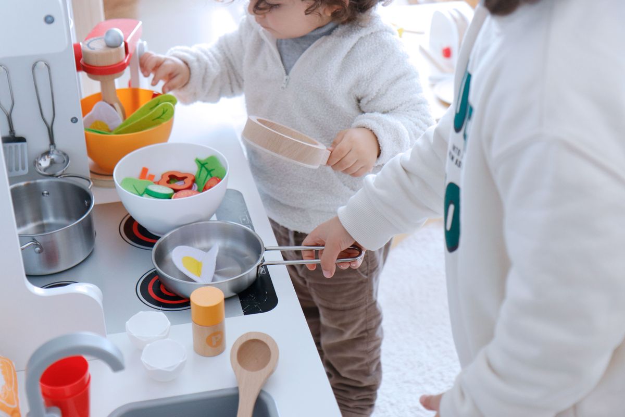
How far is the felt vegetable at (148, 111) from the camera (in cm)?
108.0
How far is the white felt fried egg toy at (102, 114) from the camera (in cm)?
107.4
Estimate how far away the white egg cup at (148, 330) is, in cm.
73.2
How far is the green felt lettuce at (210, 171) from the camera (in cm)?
99.6
